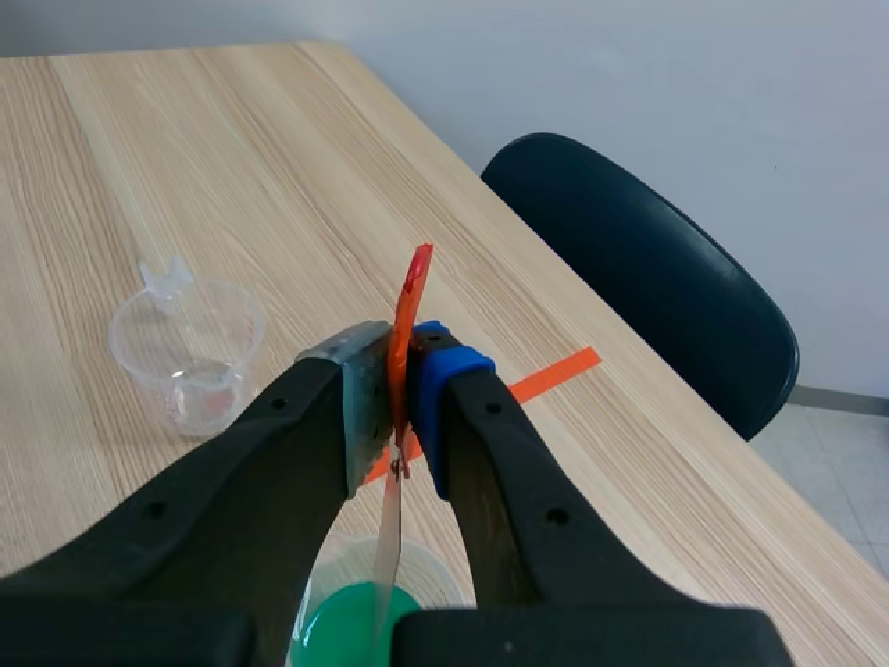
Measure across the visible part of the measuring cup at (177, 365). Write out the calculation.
Physical size ≈ 9.8 cm
Opposite edges: (154, 413), (219, 282)
Size in the image = sqrt((219 - 154)^2 + (413 - 282)^2) = 146 px
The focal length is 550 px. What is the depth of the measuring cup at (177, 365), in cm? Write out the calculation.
Distance = focal length * physical size / size in the image = 550 * 9.8 / 146 = 36.9 cm
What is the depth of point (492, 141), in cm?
96.3
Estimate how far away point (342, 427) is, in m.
0.10
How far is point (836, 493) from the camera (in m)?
1.44
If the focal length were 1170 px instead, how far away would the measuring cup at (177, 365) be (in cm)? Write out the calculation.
Distance = focal length * physical size / size in the image = 1170 * 9.8 / 146 = 78.5 cm
